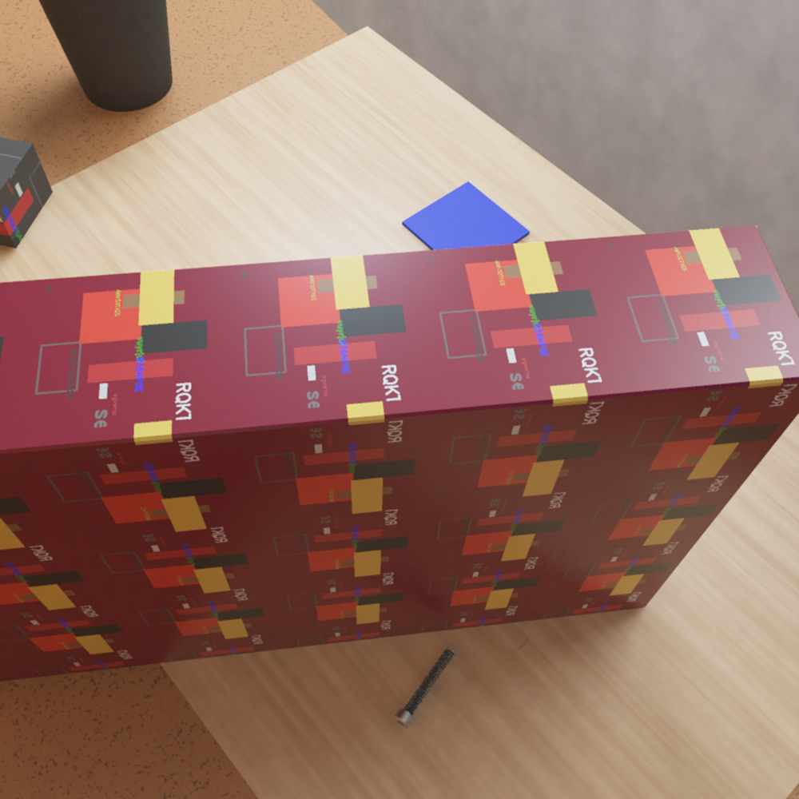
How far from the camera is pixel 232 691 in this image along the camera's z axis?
1.210ft

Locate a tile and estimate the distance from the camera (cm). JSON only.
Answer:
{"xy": [464, 221], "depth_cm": 51.3}

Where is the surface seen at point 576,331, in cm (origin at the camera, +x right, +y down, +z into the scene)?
(4.9, -1.9, 24.1)

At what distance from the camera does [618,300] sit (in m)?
0.247

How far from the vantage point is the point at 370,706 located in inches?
14.46

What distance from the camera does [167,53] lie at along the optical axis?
1.810ft

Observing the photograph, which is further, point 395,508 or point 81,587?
point 81,587

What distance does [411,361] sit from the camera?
0.234 meters

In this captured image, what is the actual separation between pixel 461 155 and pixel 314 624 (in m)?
0.319

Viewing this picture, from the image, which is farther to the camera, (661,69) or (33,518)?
(661,69)

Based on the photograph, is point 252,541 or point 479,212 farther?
point 479,212

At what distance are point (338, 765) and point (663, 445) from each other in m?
0.195

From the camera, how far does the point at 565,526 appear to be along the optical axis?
30.2 centimetres

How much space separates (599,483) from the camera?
0.275m

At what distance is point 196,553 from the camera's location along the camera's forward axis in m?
0.282

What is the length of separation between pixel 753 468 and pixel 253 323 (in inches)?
6.46

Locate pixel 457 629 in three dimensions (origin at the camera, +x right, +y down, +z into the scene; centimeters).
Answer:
(2.6, 10.1, 38.6)

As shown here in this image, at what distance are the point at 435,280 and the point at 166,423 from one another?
85mm
